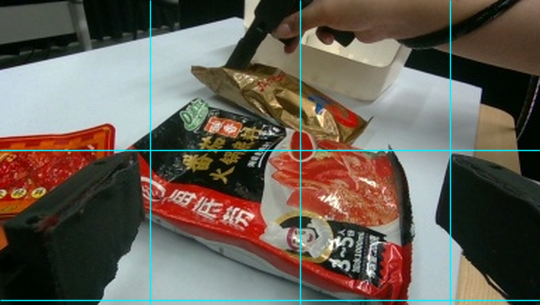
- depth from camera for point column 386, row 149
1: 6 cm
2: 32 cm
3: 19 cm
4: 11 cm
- 2: 32 cm
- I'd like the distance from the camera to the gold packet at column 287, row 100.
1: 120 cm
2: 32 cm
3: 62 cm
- 2: 32 cm
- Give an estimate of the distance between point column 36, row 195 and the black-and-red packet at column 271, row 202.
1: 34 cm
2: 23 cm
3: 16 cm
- 3: 16 cm
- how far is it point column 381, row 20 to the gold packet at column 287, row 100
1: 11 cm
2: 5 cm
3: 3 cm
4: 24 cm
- 1: 11 cm
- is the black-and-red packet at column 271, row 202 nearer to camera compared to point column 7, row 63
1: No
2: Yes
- 2: Yes
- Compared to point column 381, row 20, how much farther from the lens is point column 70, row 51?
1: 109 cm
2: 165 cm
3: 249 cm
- 2: 165 cm
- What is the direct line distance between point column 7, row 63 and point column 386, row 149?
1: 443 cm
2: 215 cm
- 2: 215 cm
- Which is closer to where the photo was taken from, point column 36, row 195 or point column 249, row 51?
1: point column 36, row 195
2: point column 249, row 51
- 1: point column 36, row 195
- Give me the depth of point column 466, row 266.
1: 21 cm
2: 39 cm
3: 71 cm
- 1: 21 cm
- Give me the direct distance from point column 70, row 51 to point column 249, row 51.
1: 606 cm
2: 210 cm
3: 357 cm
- 2: 210 cm
